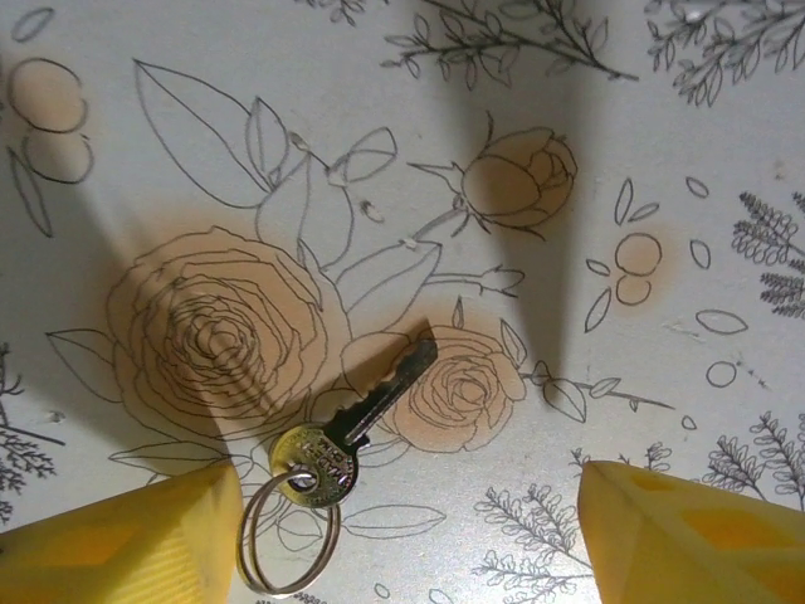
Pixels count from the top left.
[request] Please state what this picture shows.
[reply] The picture shows a metal key on a ring lying on a pale, floral-patterned surface between two yellow gripper fingers.
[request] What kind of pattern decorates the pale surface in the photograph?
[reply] Line-drawn flowers and leaves
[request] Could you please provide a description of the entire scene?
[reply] A metal key attached to a ring rests on a pale surface decorated with outlined roses, leaves and sprigs, some of which are tinted a soft orange. Two yellow gripper fingers extend into view from the lower left and lower right corners. Dark shadows fall across parts of the surface.
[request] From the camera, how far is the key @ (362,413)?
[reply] The distance between the lens and the key @ (362,413) is 8.6cm.
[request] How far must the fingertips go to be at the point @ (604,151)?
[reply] The gap between the jaw tips and the point @ (604,151) is about 6.9cm.
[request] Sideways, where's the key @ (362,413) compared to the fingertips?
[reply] Lining my fingers up with the key @ (362,413) takes a sideways move of 0.9cm to the left.
